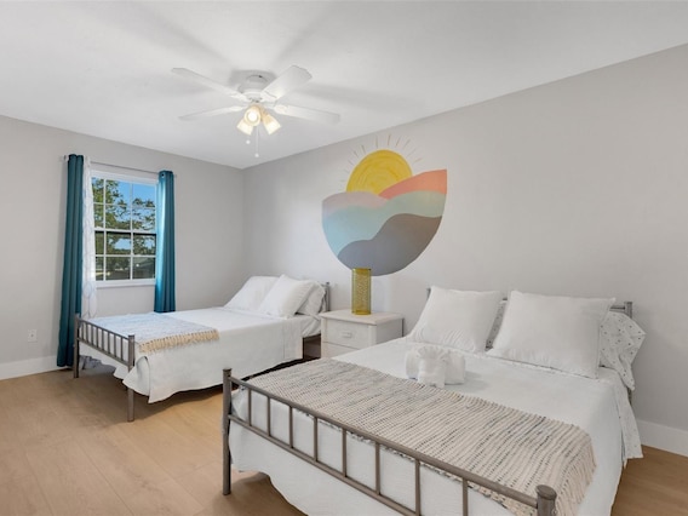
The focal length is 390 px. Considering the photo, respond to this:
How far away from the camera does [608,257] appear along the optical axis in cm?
245

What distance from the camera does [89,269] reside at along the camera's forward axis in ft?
12.8

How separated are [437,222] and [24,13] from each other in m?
2.88

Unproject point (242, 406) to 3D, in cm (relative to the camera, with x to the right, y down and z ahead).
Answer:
(-49, 72, 189)

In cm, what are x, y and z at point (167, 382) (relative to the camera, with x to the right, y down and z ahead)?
(-128, 90, 284)

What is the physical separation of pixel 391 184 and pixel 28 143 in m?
3.35

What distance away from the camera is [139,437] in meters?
2.47

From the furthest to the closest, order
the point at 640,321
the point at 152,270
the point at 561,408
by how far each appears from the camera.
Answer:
1. the point at 152,270
2. the point at 640,321
3. the point at 561,408

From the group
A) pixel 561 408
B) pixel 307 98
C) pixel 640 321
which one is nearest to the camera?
pixel 561 408

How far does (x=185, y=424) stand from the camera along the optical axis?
8.77 feet

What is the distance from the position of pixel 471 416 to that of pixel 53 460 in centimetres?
228

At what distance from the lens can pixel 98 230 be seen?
4.17m

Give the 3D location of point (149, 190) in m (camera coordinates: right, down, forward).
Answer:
(-2.24, -0.78, 4.52)

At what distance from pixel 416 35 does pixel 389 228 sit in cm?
177

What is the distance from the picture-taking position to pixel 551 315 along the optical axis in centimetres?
220

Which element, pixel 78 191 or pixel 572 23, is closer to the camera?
pixel 572 23

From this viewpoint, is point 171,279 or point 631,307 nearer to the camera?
point 631,307

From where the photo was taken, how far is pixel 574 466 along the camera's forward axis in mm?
1185

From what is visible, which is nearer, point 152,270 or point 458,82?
point 458,82

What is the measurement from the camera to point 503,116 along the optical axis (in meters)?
2.89

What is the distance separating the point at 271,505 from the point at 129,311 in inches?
127

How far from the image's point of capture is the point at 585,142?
2.54m

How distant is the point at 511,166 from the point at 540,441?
6.92ft
